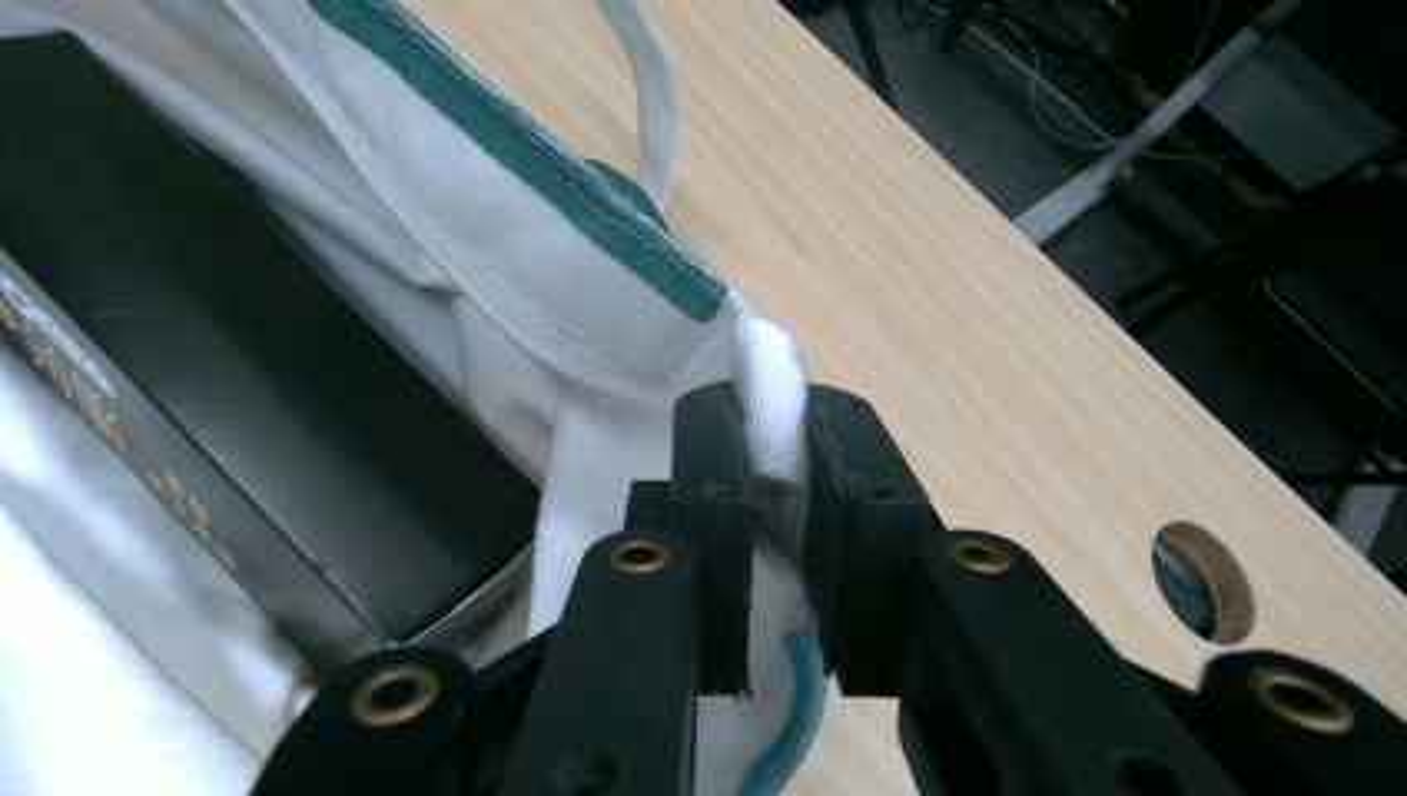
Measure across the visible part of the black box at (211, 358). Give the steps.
True span ≈ 6.8 cm
Edges: (115, 449), (308, 267)
Apparent span = √((308 − 115)² + (449 − 267)²) = 265 px
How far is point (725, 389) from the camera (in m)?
0.107
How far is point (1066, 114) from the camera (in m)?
1.572
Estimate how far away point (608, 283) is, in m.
0.125
